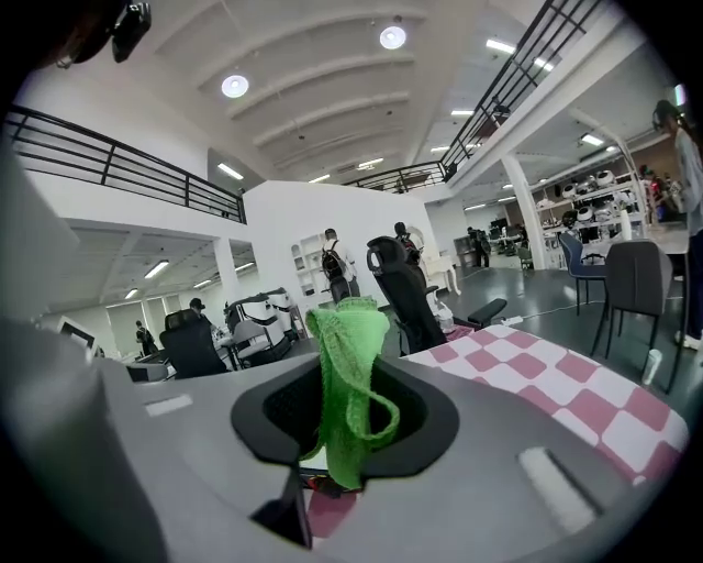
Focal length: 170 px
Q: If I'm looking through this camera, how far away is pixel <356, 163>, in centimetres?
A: 680.2 centimetres
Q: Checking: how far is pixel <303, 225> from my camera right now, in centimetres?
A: 330.4 centimetres
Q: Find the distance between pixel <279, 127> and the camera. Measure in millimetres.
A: 4021 millimetres
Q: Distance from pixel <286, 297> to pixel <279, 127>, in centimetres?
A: 537.8 centimetres
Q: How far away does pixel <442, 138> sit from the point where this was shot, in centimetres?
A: 519.6 centimetres
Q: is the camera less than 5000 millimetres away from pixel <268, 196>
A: Yep
